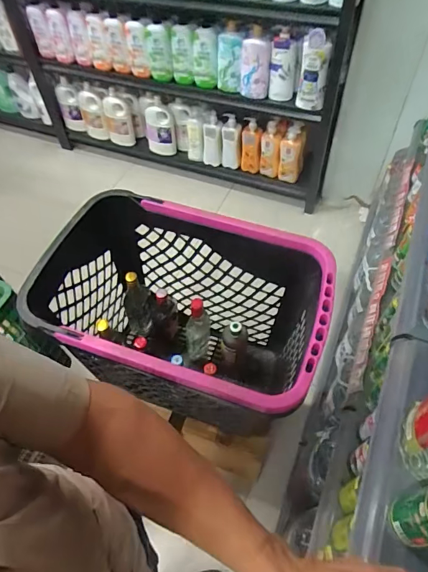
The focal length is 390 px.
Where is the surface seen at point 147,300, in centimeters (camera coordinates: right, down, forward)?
(-18.8, 3.9, 110.6)

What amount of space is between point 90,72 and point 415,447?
1980 millimetres

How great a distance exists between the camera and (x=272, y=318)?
1044 mm

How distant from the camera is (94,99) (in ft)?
6.453

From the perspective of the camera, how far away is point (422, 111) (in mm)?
1380

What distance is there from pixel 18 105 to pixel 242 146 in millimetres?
1365

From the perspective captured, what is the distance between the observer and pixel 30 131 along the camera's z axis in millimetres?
2308

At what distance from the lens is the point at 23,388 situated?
285 mm

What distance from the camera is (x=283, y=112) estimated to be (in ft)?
5.234

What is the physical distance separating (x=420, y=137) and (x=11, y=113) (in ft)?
7.072

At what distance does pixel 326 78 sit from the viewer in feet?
4.442

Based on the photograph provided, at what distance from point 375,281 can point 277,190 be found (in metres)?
0.976

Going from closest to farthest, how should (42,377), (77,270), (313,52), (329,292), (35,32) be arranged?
(42,377) < (329,292) < (77,270) < (313,52) < (35,32)

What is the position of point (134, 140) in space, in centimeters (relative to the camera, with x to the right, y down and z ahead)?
(-42.2, -76.7, 207.1)

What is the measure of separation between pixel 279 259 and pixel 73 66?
5.266 feet

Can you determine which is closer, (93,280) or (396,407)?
(396,407)

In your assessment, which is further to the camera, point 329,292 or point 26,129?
point 26,129

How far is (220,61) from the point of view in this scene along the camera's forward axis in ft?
4.914

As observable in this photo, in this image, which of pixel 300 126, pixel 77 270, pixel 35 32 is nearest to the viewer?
pixel 77 270

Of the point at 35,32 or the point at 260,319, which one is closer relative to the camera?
the point at 260,319

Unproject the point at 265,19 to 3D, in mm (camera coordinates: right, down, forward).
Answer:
(176, -915, 1346)

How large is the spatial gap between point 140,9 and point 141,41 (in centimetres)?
11.4

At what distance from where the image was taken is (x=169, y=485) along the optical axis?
1.053 feet
